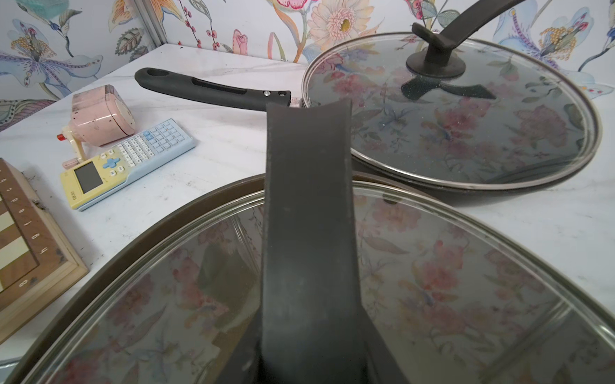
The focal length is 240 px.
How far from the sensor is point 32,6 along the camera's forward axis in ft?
1.500

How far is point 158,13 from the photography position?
2.055 ft

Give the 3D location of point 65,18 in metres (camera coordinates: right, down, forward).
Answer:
(-0.526, -0.351, 0.502)

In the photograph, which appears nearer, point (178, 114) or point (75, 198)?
point (75, 198)

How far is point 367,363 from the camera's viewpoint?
0.205 feet

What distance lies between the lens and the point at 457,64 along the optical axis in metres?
0.240

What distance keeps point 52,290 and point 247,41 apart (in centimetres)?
57.5

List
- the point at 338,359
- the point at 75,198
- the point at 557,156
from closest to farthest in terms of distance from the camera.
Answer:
the point at 338,359
the point at 557,156
the point at 75,198

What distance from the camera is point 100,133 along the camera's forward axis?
1.151ft

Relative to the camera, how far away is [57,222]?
0.952 ft

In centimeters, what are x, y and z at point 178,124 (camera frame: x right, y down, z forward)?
(-21.9, -10.9, 39.9)

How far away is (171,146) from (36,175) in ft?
0.649

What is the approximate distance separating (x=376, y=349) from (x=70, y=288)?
311 millimetres

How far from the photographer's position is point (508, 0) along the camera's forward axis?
217mm

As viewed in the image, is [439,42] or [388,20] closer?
[439,42]

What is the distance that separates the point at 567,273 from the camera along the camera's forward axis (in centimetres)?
22.4

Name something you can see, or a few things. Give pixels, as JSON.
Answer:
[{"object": "lid handle", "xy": [309, 208]}]

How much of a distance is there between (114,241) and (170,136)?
15.4 cm
